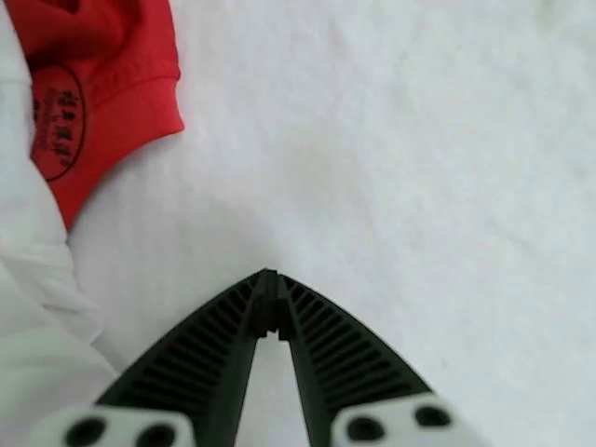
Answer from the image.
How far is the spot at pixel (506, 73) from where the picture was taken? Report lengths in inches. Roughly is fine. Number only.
5
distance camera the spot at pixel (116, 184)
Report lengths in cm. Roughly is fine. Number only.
13
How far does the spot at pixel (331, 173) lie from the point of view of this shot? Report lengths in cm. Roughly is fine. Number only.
12
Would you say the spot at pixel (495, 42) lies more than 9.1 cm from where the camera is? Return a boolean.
True
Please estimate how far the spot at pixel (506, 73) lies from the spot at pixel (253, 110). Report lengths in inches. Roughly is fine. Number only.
3
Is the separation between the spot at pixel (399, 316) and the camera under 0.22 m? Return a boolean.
True
